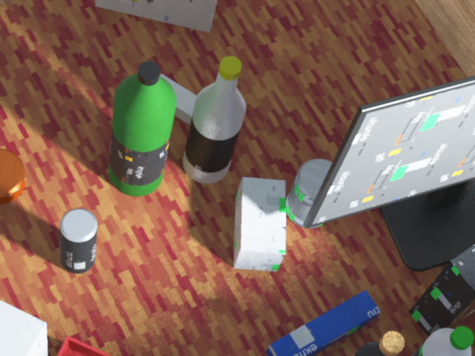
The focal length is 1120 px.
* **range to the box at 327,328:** 1.68 m
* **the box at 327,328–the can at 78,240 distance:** 0.40 m
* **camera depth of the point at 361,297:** 1.71 m
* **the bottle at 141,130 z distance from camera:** 1.58 m
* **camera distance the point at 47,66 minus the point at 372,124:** 0.47 m
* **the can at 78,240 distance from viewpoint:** 1.58 m
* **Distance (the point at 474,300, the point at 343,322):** 0.21 m
